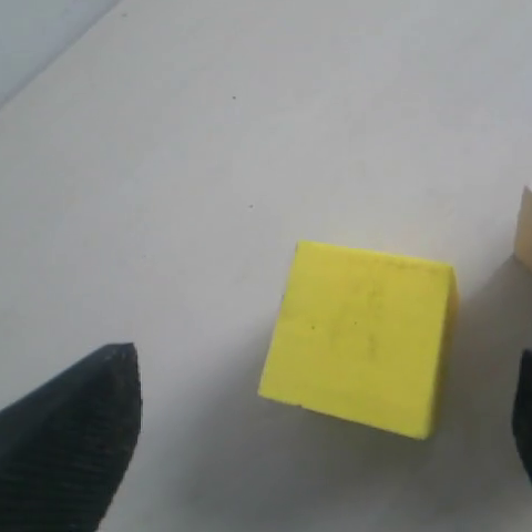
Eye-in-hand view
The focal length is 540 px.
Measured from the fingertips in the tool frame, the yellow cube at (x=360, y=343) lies 1.0 centimeters to the right, 2.7 centimeters down and 6.4 centimeters forward.
